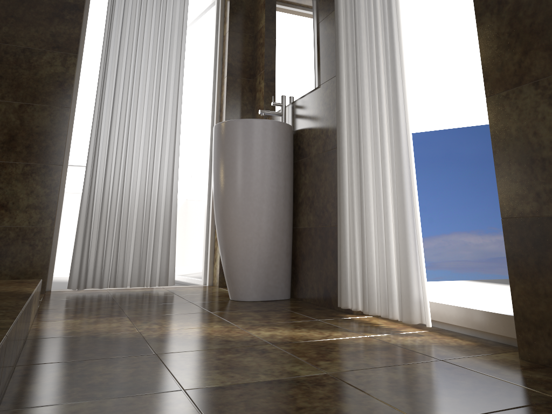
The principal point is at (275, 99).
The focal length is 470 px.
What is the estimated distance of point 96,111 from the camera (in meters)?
2.90

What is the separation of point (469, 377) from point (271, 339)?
1.96 feet

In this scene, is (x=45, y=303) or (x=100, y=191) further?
(x=100, y=191)

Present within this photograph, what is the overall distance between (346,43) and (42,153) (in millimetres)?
1910

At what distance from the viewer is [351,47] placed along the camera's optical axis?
210cm

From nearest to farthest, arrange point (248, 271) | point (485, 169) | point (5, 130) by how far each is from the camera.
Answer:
1. point (248, 271)
2. point (5, 130)
3. point (485, 169)

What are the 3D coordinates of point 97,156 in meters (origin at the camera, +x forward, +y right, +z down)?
(2.83, -1.08, 0.34)

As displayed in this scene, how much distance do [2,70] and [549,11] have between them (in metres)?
2.84

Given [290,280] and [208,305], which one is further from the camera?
[290,280]

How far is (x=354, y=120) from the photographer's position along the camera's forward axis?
200cm

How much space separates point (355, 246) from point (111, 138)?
1713mm

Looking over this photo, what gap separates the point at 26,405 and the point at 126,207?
202cm

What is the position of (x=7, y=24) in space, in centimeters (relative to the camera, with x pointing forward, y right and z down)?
(288, -166, -47)

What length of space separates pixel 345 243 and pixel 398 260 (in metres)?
0.34

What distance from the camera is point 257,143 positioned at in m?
2.40

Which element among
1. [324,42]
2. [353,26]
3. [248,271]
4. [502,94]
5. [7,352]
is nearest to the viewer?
[7,352]

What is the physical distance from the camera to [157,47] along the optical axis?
3210 millimetres

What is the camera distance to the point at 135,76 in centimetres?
309

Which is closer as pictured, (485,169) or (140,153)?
(140,153)

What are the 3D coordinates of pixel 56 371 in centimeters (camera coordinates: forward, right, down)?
(107, -50, 63)

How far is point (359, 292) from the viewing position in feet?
6.00

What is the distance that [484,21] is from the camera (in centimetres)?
146

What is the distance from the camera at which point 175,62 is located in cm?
322
